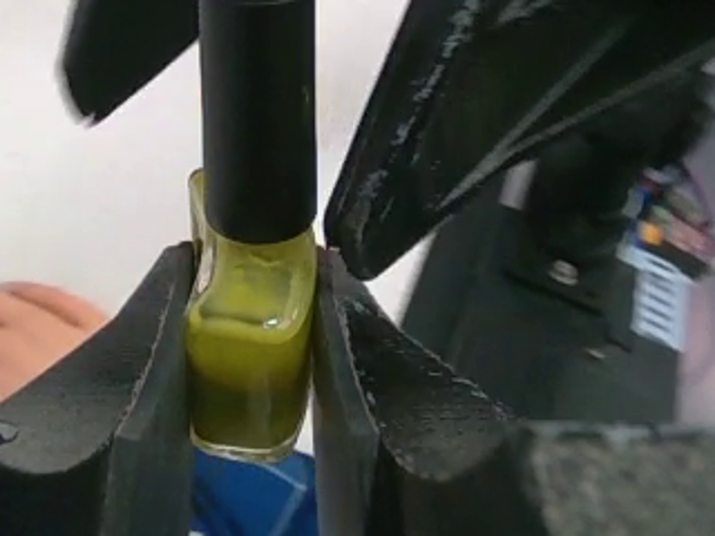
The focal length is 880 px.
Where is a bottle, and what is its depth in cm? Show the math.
Location: (253, 186)
Edge pixels: (192, 211), (313, 212)
Span in the image = √((313 - 192)² + (212 - 211)²) = 121 px
Physical span ≈ 1.7 cm
Depth = focal length · physical span / span in the image = 880 · 1.7 / 121 = 12.4 cm
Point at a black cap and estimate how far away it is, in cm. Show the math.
Location: (253, 16)
Edge pixels: (201, 106), (313, 102)
Span in the image = √((313 - 201)² + (106 - 102)²) = 112 px
Physical span ≈ 1.4 cm
Depth = focal length · physical span / span in the image = 880 · 1.4 / 112 = 11.0 cm
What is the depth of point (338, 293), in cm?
11.9
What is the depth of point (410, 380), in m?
0.090
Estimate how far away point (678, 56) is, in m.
0.136
